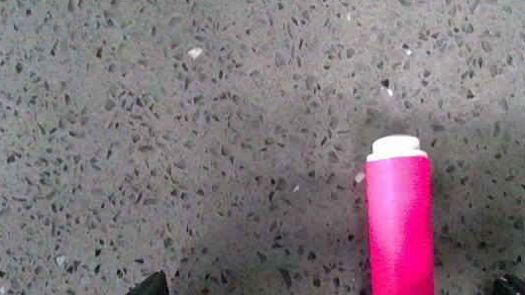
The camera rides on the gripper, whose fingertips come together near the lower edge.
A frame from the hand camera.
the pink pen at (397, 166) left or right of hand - Right
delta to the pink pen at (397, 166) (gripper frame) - 0.7 inches right, then 1.2 inches up, then 0.3 inches forward
